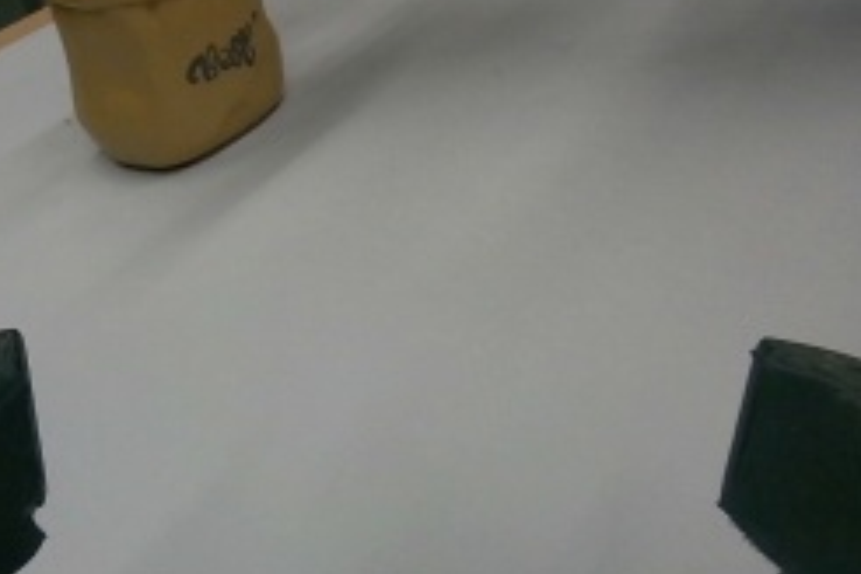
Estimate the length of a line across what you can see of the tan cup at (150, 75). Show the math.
Real size ≈ 8.0 cm
Opposite edges: (71, 75), (281, 75)
Apparent size = 281 − 71 = 210 px
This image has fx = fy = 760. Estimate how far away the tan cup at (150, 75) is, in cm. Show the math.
Depth = focal length × real size / apparent size = 760 × 8.0 / 210 = 29.0 cm
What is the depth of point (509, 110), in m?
0.282
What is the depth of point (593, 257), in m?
0.216
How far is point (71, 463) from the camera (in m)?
0.194
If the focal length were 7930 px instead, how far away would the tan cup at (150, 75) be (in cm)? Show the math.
Depth = focal length × real size / apparent size = 7930 × 8.0 / 210 = 302.1 cm
